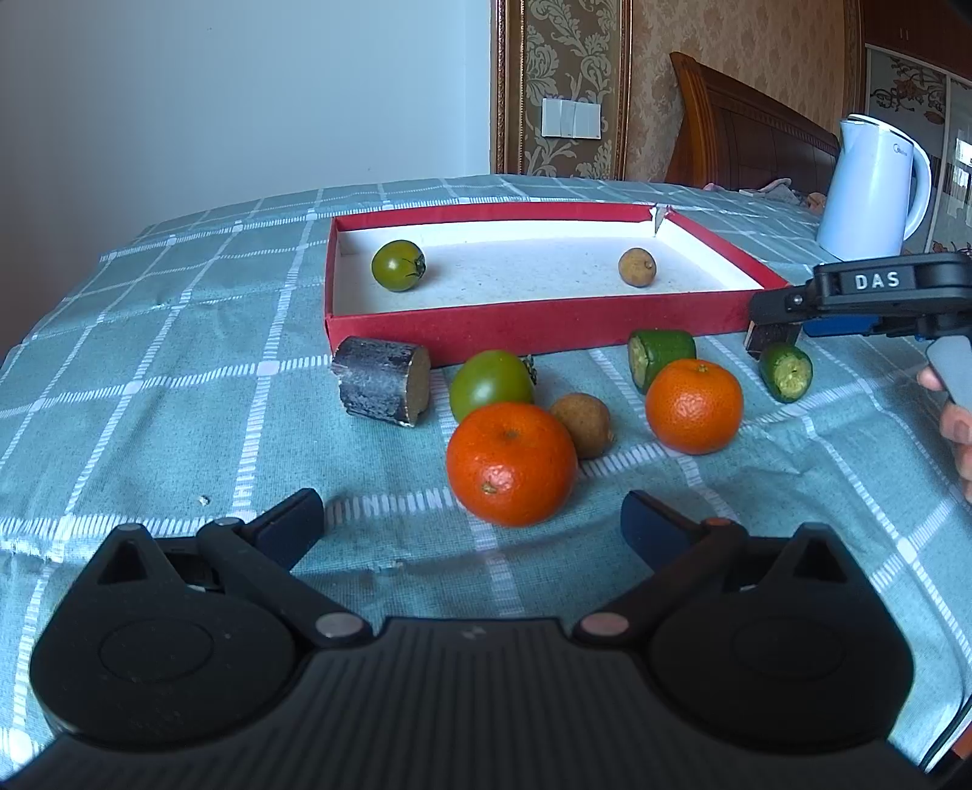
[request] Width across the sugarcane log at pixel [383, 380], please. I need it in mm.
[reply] 41 millimeters
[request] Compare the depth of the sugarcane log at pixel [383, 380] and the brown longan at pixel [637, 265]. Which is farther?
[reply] The brown longan
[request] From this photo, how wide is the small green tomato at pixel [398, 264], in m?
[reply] 0.035 meters
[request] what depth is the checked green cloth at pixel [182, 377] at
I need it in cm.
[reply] 22.2 centimeters
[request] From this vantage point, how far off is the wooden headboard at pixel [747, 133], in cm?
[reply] 114.3 centimeters
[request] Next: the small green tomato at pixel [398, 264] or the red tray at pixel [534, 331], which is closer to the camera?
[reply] The red tray
